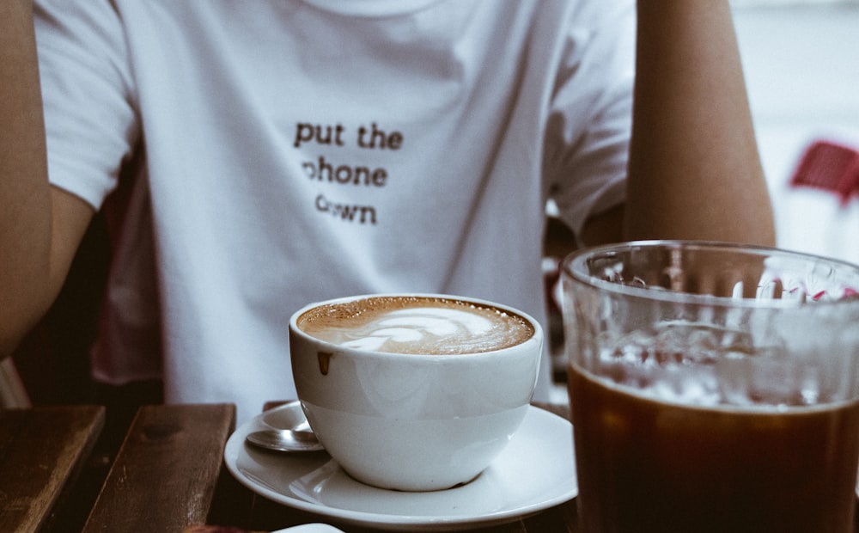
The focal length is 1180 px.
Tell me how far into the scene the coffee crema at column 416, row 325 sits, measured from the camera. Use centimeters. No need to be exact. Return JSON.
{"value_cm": 48}
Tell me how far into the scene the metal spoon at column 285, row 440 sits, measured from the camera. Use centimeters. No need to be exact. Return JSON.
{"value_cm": 49}
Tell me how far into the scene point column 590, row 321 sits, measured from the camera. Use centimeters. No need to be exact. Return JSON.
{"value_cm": 38}
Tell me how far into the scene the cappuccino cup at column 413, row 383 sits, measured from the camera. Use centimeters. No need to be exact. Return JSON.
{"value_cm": 43}
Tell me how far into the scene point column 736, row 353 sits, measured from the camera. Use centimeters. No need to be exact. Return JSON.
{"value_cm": 36}
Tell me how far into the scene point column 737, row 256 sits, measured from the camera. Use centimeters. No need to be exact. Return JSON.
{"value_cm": 41}
